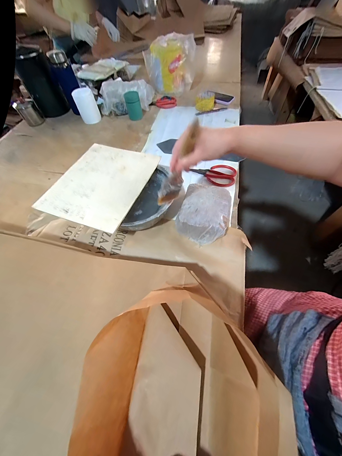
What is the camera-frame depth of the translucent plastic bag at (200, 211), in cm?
44.9
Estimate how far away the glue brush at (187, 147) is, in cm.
33.9
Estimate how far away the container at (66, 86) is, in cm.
75.1
